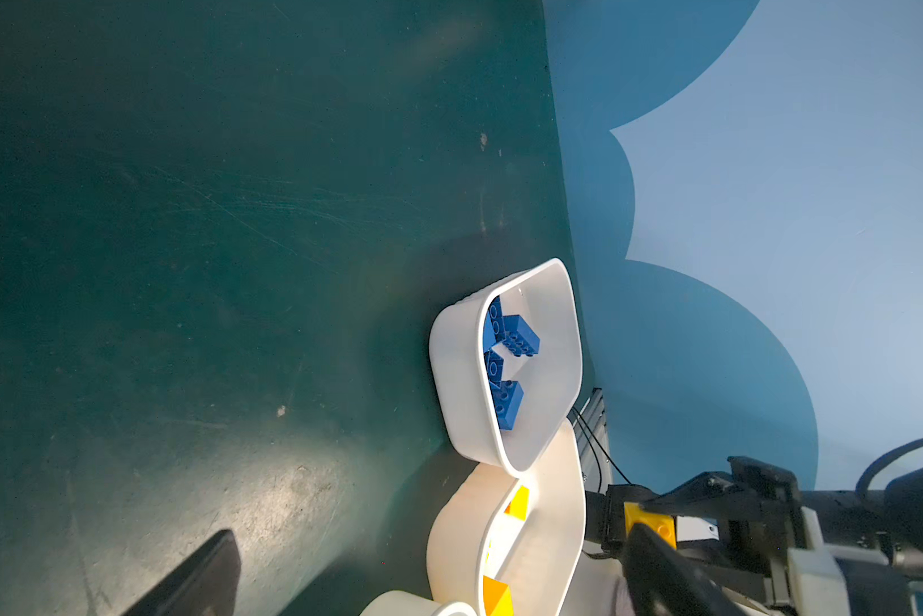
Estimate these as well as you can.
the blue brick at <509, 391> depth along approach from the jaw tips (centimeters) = 26.5
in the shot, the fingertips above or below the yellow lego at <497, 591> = above
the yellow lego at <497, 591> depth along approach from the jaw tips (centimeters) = 16.4
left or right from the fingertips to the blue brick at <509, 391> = right
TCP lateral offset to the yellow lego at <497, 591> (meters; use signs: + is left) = -0.068
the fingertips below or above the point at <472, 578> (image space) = above
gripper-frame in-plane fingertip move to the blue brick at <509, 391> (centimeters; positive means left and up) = -8.5, -15.7
